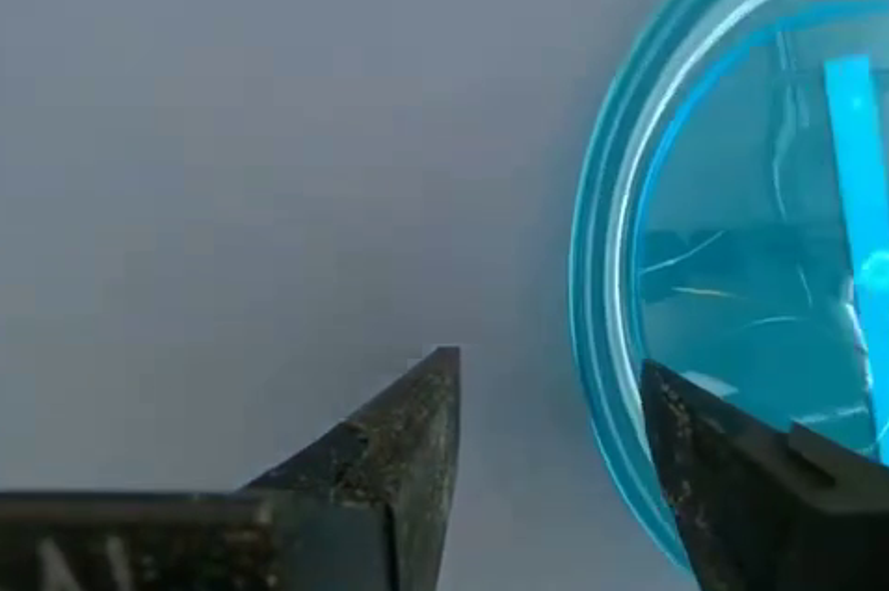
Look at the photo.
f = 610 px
**vertical gripper-frame offset to the translucent teal plate at (835, 246)?**
up by 15mm

**Gripper needs to go left or right to reach the translucent teal plate at (835, 246)?**
right

**How deep is the translucent teal plate at (835, 246) relative to the fingertips, in the gripper's pointing direction?**
24mm

